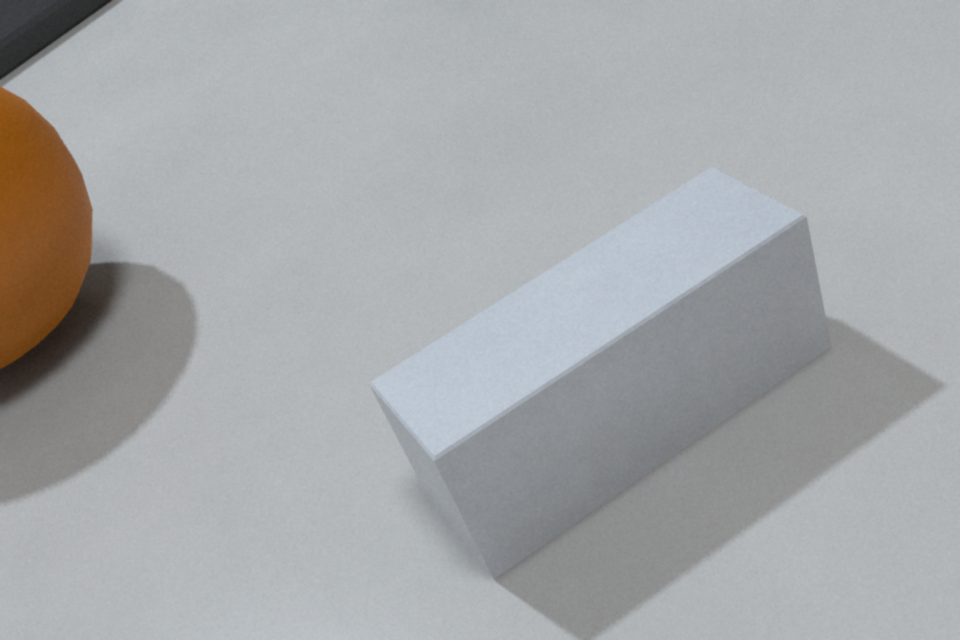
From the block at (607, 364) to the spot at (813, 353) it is 4.4 cm.
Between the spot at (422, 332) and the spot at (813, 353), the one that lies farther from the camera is the spot at (422, 332).
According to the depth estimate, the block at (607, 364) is 18.2 cm from the camera.
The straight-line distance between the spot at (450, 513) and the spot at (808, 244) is 7.2 cm.
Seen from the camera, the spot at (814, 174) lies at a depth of 24.5 cm.
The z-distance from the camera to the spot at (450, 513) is 19.3 cm.
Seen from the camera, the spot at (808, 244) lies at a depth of 19.2 cm.
